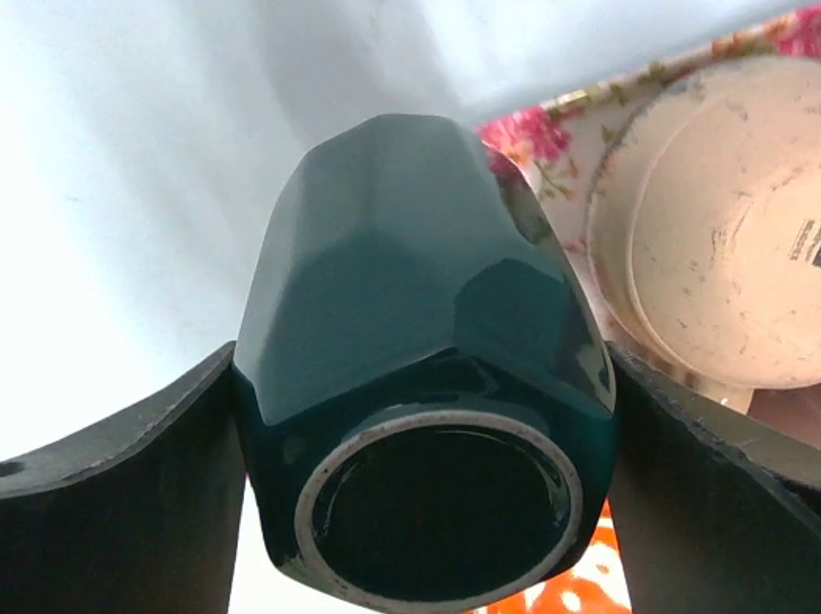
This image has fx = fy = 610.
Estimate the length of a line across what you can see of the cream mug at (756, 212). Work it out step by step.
Physical size ≈ 9.2 cm
Edges: (756, 58), (756, 388)
Size in the image = 388 - 58 = 330 px
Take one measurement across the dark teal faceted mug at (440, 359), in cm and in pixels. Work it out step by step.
Physical size ≈ 6.4 cm
Edges: (240, 406), (593, 324)
Size in the image = √((593 - 240)² + (406 - 324)²) = 362 px
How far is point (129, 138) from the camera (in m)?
0.244
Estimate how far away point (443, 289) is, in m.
0.098
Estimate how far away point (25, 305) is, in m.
0.267
